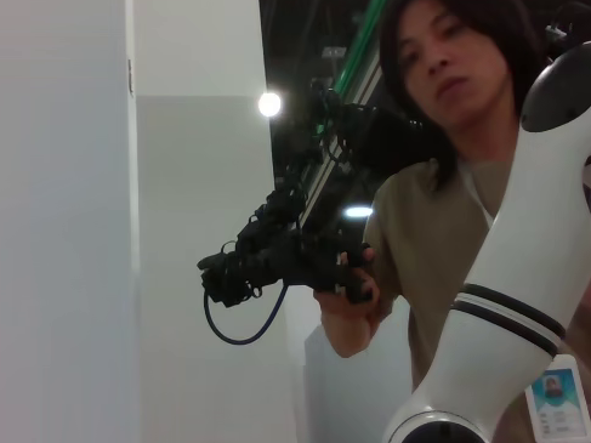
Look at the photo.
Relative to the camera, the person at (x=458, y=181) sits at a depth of 1113 mm.
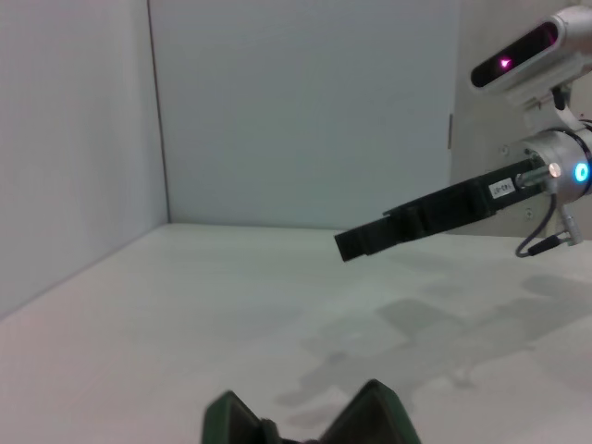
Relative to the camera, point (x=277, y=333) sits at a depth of 468 mm.
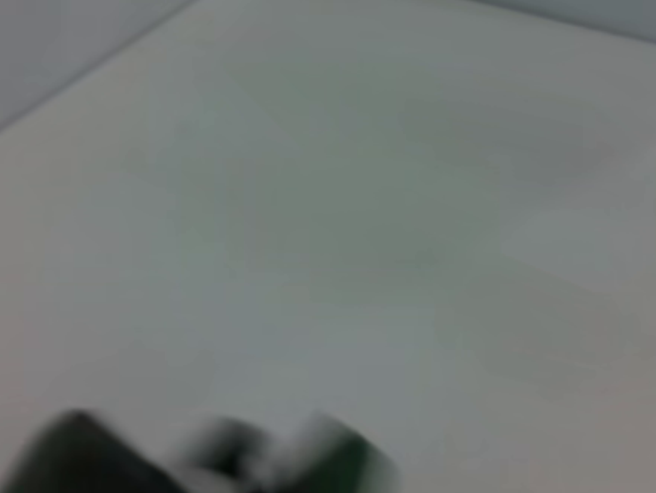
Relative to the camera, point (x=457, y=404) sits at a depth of 342 mm.
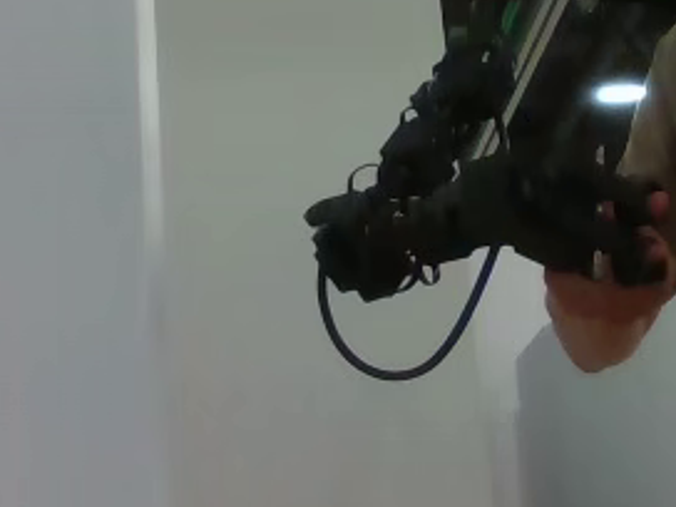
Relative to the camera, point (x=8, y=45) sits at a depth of 807 mm.
